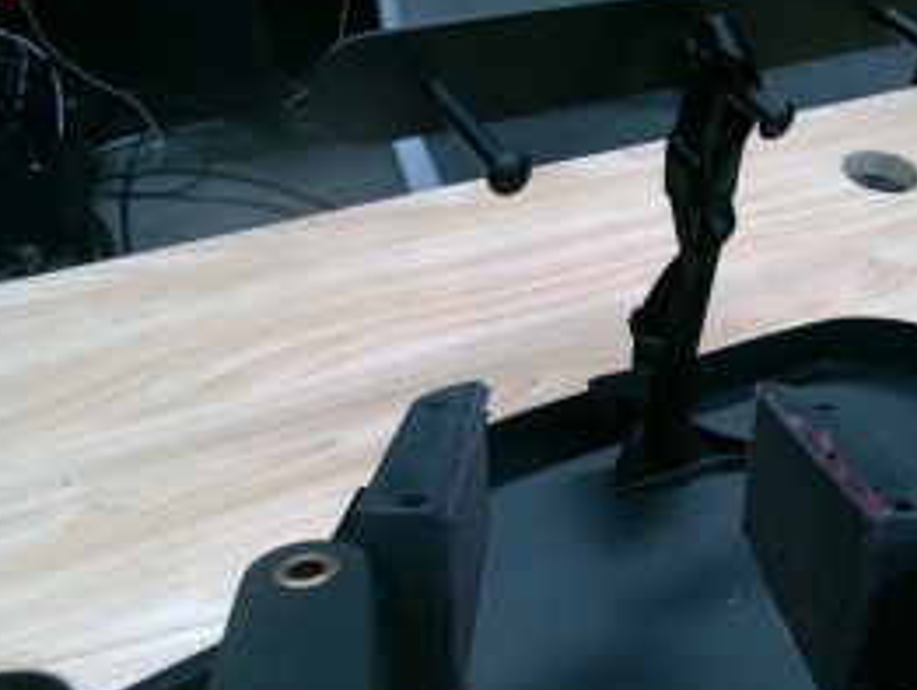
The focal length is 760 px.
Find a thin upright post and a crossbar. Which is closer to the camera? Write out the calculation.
Thin upright post: pixel (691, 281), depth ≈ 22.8 cm
Crossbar: pixel (575, 50), depth ≈ 17.6 cm
Depths: 17.6 < 22.8
Closer to the camera: crossbar
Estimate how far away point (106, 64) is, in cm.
152.4
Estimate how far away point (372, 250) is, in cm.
42.6
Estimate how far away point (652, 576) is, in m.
0.292
